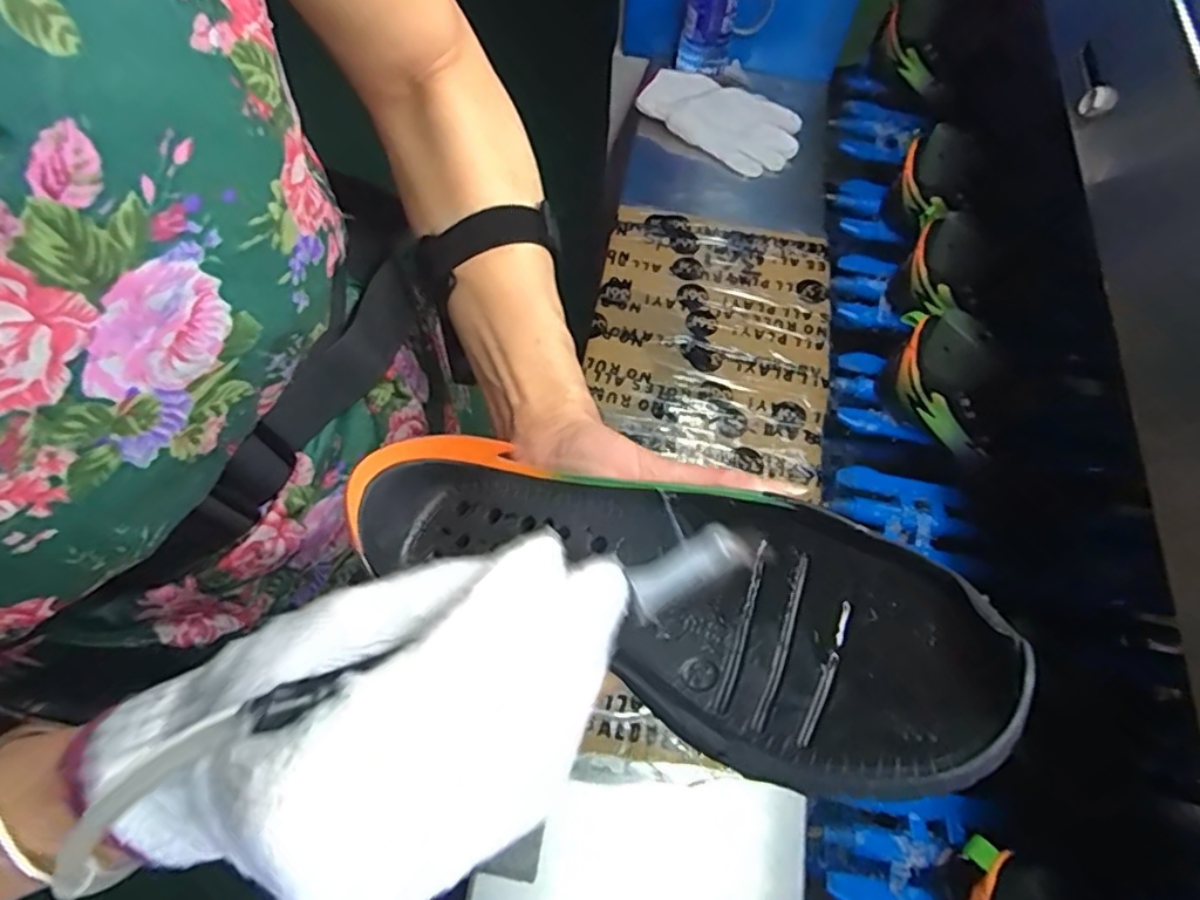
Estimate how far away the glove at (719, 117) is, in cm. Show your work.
Edges: (648, 83), (794, 156)
Physical size ≈ 19.9 cm
Size in pixels = √((794 − 648)² + (156 − 83)²) = 163 px
Focal length ≈ 680 px
Depth = focal length × physical size ÷ size in pixels = 680 × 19.9 ÷ 163 = 83.0 cm
